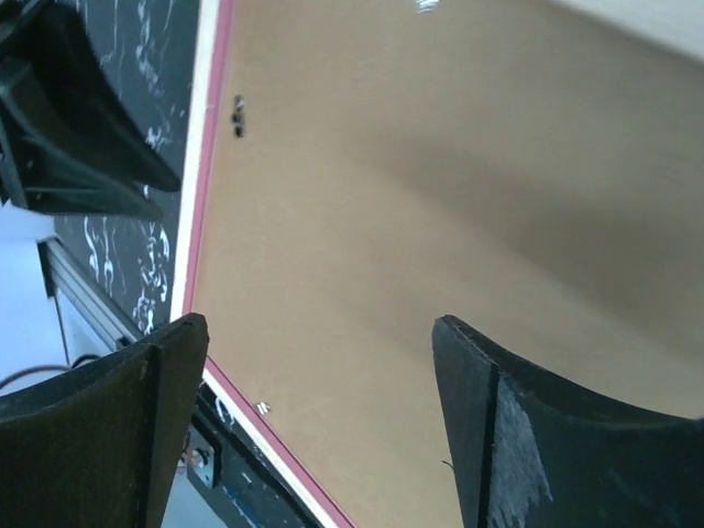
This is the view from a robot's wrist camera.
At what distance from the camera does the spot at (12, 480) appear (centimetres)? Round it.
About 6 centimetres.
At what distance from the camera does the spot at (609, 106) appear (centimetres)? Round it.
About 15 centimetres.
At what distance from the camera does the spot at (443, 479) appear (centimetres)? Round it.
About 25 centimetres.
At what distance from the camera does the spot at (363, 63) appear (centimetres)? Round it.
About 20 centimetres.
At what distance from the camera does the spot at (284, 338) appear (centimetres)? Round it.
About 31 centimetres.
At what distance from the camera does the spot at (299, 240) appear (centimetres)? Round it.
About 27 centimetres.
